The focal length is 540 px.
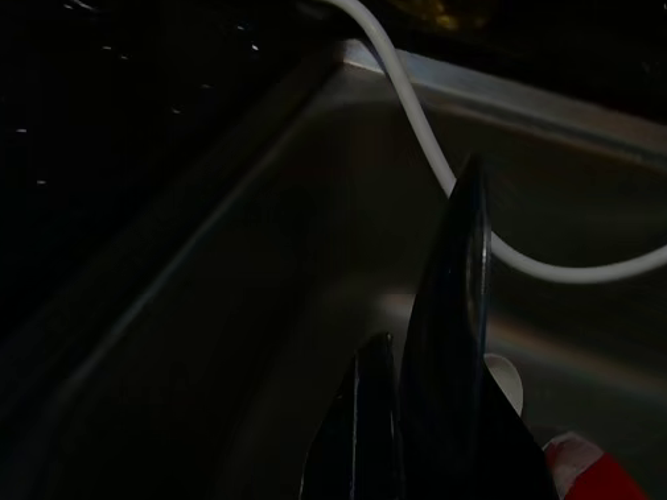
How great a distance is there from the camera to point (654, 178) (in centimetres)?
32.8

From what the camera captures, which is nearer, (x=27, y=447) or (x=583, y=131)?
(x=27, y=447)

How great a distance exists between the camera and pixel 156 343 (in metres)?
0.212

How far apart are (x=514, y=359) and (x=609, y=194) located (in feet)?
0.476

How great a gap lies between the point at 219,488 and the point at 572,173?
0.944 ft

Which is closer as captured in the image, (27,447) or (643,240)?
(27,447)

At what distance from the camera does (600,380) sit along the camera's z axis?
400 mm

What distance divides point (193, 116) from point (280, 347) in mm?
178

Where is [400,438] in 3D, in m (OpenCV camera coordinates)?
(0.010, 0.028, 0.077)

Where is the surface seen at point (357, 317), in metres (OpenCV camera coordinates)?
(0.019, 0.053, 0.419)

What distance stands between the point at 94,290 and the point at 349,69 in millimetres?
234

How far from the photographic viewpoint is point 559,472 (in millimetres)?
315

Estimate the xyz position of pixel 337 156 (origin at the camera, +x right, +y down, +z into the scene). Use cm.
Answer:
(0.3, -5.9, 33.6)

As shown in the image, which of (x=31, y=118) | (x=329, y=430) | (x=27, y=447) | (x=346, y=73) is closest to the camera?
(x=329, y=430)

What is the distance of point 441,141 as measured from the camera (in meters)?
0.355

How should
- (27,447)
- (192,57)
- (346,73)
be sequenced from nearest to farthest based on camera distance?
(27,447) < (192,57) < (346,73)

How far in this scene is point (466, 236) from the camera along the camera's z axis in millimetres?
71

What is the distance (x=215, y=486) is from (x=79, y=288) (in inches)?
6.15

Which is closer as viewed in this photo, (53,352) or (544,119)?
(53,352)

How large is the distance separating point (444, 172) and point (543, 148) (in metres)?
0.068

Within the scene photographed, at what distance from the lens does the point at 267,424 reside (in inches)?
13.45

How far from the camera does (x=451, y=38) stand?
1.151ft

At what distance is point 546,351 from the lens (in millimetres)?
407
